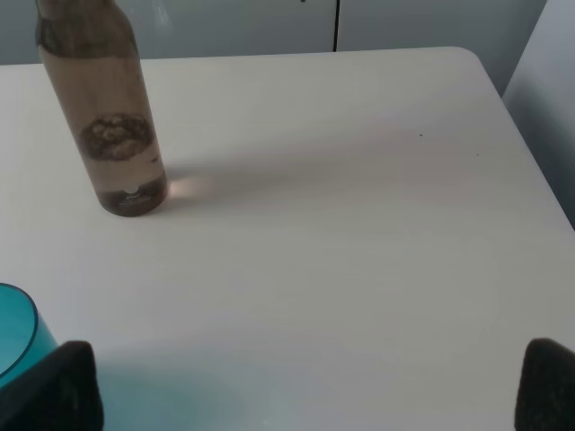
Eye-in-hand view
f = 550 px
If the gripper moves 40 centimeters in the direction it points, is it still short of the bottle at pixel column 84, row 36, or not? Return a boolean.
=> False
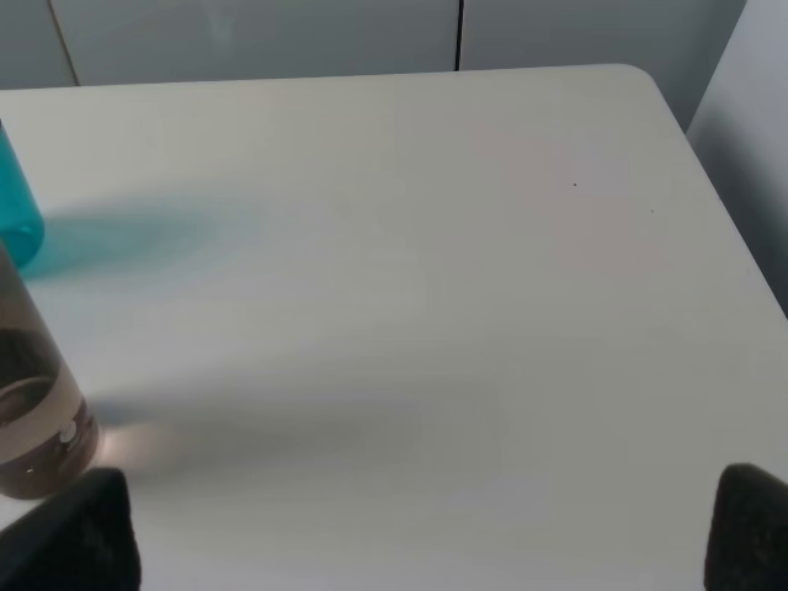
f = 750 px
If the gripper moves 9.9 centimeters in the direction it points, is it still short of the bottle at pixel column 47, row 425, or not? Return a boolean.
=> True
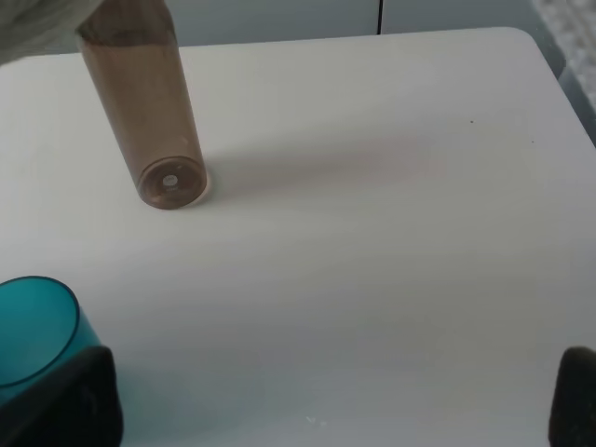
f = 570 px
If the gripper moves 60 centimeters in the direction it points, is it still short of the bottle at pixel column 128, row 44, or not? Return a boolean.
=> False
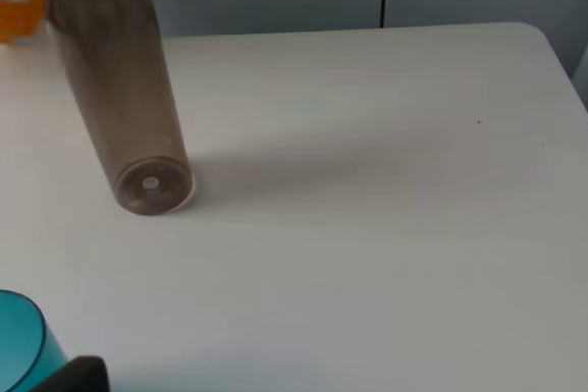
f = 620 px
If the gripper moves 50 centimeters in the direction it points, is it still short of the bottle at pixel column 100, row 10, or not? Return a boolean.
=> False
